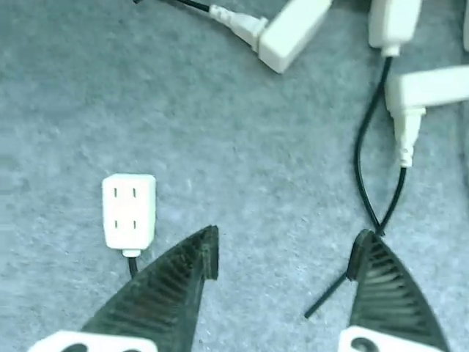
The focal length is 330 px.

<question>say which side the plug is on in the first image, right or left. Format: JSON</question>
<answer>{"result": "right"}</answer>
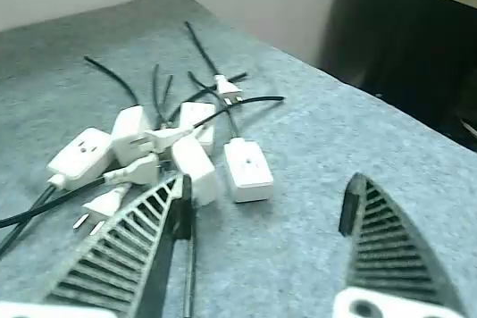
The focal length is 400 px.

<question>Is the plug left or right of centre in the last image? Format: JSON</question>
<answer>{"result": "left"}</answer>
